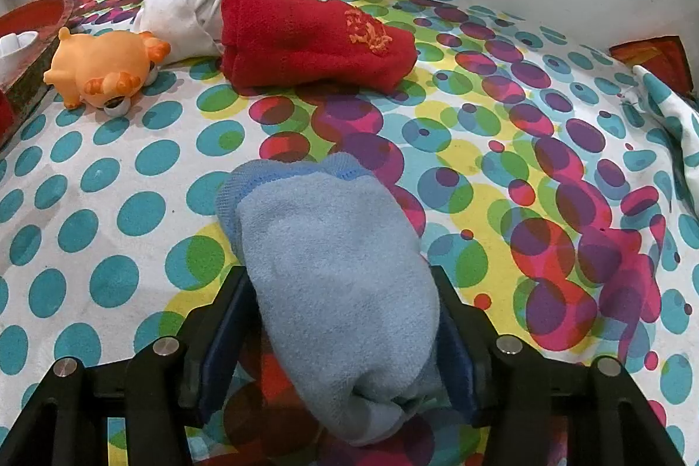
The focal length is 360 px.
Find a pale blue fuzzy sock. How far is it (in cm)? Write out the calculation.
Position in the image: (325, 242)
Opposite edges: (263, 322), (421, 256)
Span in pixels = √((421 − 263)² + (322 − 256)²) = 171 px
Physical span ≈ 4.8 cm
Depth = focal length × physical span ÷ span in pixels = 360 × 4.8 ÷ 171 = 10.1 cm
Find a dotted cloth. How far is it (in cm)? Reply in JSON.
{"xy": [544, 173], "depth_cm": 15.6}
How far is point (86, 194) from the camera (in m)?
0.150
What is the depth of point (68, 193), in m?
0.150
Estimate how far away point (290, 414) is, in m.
0.096
